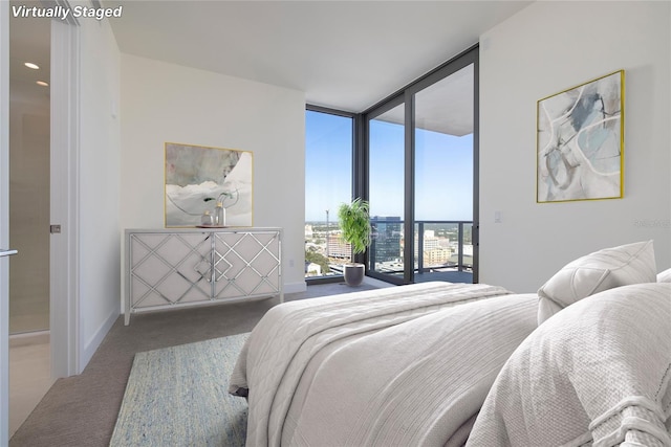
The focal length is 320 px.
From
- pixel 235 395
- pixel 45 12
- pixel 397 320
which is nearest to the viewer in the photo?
pixel 397 320

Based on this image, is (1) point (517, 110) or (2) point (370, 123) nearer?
(1) point (517, 110)

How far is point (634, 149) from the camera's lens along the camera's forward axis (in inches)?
75.6

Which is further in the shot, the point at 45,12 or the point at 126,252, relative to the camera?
the point at 126,252

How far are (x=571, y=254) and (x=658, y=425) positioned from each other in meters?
2.30

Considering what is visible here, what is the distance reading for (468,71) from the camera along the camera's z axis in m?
3.24

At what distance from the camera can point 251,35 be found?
2873 mm

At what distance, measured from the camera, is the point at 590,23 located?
2139mm

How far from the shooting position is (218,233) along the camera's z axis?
3010 millimetres

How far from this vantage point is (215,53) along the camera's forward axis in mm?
3191

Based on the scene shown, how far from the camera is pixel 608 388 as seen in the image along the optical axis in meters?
0.39

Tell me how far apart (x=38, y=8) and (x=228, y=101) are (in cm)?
181

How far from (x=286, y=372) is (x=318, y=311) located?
0.90 ft

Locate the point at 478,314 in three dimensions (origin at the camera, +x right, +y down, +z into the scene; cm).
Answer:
(39, 25, 87)

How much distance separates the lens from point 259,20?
267cm

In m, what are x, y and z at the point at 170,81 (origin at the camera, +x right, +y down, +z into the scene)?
(-1.77, -1.53, 3.40)

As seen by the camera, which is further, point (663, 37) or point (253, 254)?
point (253, 254)

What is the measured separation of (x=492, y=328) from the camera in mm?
805

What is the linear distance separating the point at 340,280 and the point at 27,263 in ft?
11.3

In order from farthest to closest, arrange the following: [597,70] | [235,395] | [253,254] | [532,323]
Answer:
[253,254]
[597,70]
[235,395]
[532,323]

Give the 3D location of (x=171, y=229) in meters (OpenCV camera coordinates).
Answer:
(-1.45, 0.06, 2.81)

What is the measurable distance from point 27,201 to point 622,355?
380cm

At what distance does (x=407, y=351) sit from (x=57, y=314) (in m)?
2.11
